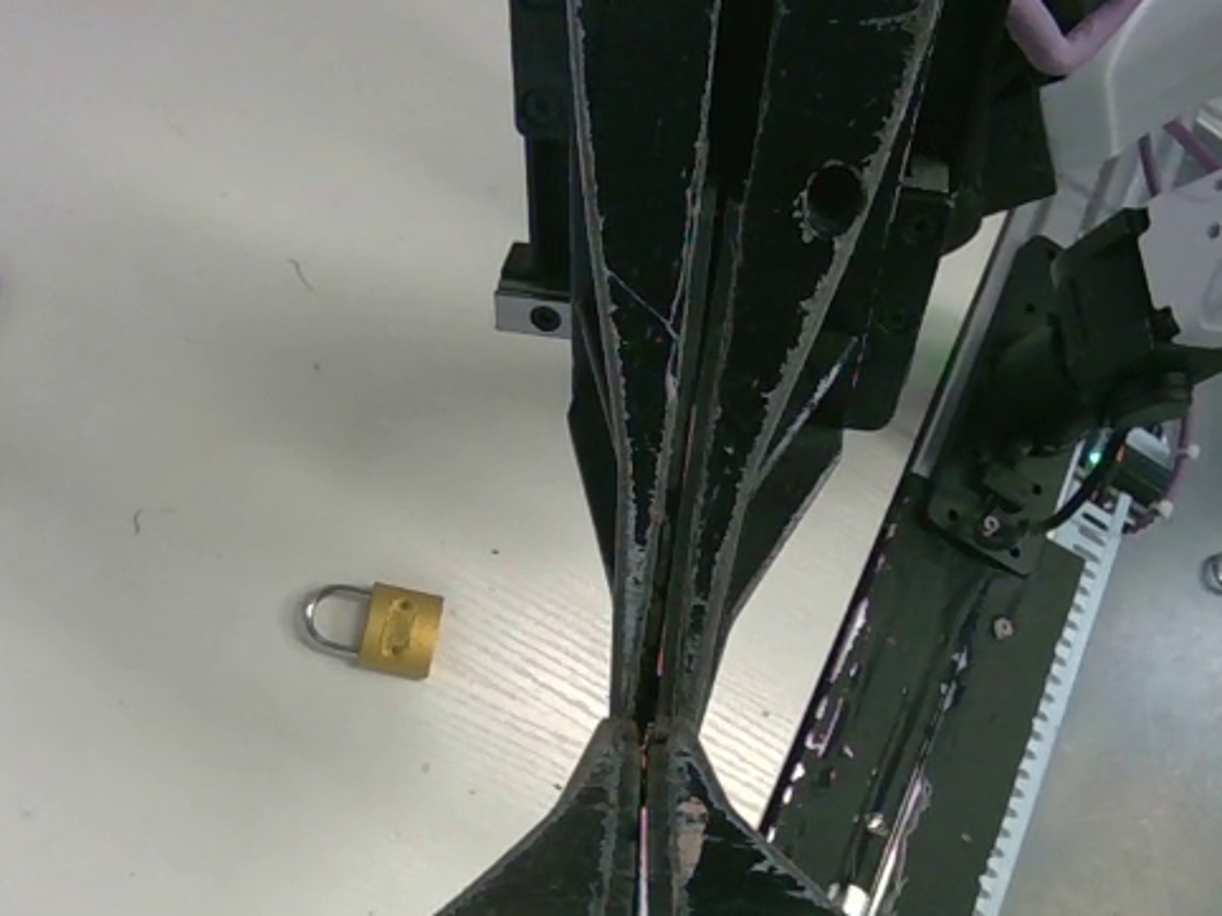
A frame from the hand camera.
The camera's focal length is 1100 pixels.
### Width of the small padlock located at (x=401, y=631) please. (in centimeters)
Looks like 3.5 centimeters.

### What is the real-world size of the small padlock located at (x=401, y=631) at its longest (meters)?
Probably 0.059 meters.

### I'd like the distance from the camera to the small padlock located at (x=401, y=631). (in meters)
Maybe 0.472 meters.

